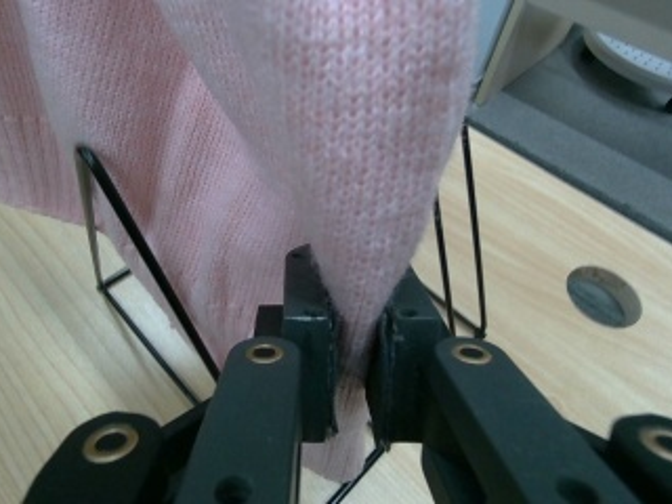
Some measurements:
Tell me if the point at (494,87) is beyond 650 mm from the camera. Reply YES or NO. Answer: YES.
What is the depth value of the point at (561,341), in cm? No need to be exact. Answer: 30
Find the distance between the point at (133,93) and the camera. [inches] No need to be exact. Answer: 5
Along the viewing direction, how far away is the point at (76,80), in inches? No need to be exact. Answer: 4
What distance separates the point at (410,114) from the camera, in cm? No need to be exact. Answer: 7
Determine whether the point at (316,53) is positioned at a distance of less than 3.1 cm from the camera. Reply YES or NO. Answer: NO.
